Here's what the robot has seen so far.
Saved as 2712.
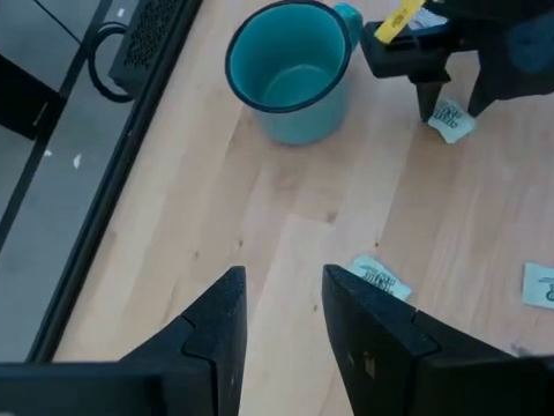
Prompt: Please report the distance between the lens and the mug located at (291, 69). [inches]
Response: I'd estimate 16.4 inches.

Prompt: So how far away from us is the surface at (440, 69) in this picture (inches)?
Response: Its depth is about 12.4 inches.

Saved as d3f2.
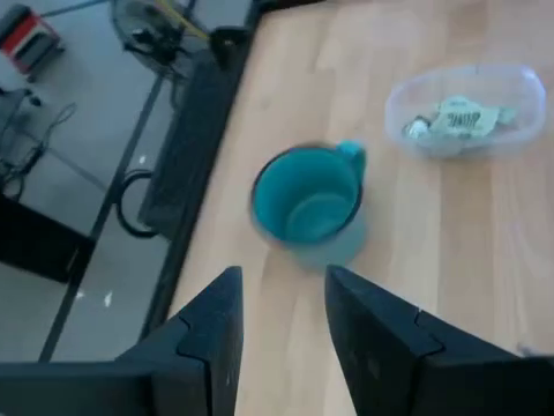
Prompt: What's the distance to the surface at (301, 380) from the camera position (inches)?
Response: The depth is 14.8 inches.

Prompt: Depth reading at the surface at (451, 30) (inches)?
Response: Roughly 20.8 inches.

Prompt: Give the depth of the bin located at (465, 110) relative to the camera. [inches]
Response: 16.8 inches, roughly.

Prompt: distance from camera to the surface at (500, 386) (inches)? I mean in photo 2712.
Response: I'd say 1.7 inches.

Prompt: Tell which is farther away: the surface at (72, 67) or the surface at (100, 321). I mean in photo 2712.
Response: I think the surface at (72, 67).

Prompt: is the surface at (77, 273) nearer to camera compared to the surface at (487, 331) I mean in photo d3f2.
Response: no

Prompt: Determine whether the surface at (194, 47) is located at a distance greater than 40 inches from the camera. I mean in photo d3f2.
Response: yes

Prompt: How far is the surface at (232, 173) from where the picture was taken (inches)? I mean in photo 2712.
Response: Its depth is about 16.5 inches.

